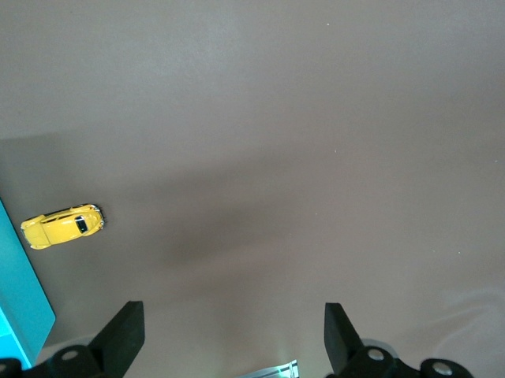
Question: Find the left/right offset of the yellow beetle car at (x=61, y=226) relative to the tips of the gripper.
Answer: Left 26.8 centimeters.

Question: tcp to the yellow beetle car at (x=61, y=226) along the approach axis, how far
Answer: Approx. 27.3 centimeters.

